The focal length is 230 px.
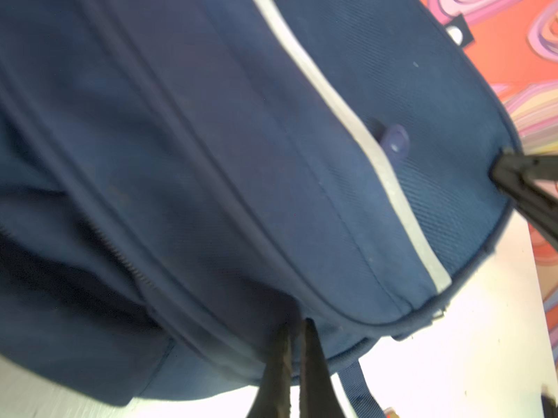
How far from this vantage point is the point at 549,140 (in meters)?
0.568

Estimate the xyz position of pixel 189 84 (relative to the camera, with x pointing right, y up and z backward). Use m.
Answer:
(-0.026, 0.033, -0.067)

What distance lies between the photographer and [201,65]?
69mm

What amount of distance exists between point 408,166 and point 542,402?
0.558m

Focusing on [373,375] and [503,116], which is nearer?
[503,116]

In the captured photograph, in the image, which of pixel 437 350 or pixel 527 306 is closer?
pixel 437 350

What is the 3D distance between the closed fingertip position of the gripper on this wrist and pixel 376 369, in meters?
0.192

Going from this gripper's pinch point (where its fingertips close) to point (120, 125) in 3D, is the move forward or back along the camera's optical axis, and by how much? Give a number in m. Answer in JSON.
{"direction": "back", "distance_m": 0.025}

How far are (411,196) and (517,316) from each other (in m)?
0.500

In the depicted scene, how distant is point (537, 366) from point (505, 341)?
0.109 meters

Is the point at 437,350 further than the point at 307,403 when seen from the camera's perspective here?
Yes

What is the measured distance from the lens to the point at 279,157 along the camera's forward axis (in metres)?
0.077

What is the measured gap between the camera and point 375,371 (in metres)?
0.230

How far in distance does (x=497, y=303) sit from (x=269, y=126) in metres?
0.496

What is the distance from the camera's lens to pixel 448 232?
0.107 metres

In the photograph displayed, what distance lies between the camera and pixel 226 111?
0.071 metres

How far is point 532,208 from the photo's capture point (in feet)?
0.420

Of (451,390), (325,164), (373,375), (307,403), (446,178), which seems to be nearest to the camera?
(307,403)

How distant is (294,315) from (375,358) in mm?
196

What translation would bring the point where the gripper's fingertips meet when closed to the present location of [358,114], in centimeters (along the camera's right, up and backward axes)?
(3.2, 8.8, -0.5)

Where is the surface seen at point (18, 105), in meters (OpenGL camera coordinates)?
(-0.070, 0.026, -0.065)

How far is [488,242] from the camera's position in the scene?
0.393ft

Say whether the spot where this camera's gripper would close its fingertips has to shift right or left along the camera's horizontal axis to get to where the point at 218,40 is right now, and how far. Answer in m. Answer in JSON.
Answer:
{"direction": "left", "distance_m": 0.022}

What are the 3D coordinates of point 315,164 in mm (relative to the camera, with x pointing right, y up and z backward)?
(13, 15, -82)

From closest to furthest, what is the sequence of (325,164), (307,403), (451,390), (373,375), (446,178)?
(307,403), (325,164), (446,178), (373,375), (451,390)

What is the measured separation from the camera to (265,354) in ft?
0.290
